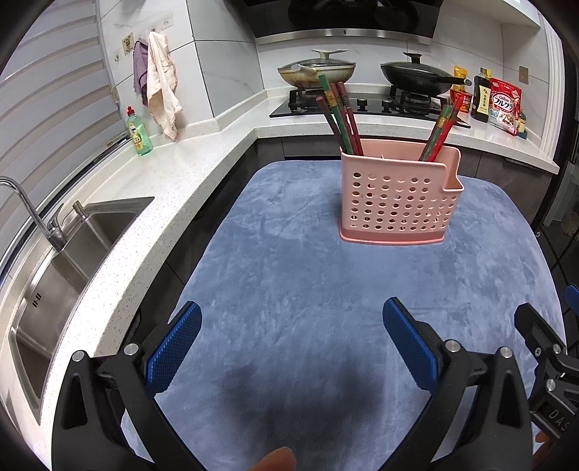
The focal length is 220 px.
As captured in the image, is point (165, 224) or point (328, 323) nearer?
point (328, 323)

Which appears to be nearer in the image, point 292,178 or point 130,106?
point 292,178

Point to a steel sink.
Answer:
[72, 253]

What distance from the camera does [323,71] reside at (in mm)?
635

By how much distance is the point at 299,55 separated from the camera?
88.2 centimetres

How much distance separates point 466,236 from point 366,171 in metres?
0.244

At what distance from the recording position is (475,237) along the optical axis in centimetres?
30.4

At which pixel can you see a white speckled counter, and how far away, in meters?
(163,188), 0.452 meters

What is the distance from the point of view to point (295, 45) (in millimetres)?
840

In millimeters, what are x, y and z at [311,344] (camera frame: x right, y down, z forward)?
(24, 127, 237)

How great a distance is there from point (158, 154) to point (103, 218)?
314mm

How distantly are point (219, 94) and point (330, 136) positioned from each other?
434 millimetres

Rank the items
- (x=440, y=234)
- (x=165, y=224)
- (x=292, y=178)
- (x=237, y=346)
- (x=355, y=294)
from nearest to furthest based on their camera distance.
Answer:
(x=237, y=346) → (x=355, y=294) → (x=440, y=234) → (x=165, y=224) → (x=292, y=178)

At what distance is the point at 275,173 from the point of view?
0.526m

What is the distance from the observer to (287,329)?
0.255 m

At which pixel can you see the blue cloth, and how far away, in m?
[308,290], 0.292 m

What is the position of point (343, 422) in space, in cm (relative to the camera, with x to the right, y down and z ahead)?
(5.5, 19.6, 16.6)

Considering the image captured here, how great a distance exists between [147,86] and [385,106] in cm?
84.3

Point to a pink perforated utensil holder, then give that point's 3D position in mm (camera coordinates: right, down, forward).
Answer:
(398, 203), at (146, -43, 274)

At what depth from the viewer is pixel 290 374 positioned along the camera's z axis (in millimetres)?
214

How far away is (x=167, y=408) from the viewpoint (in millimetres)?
183
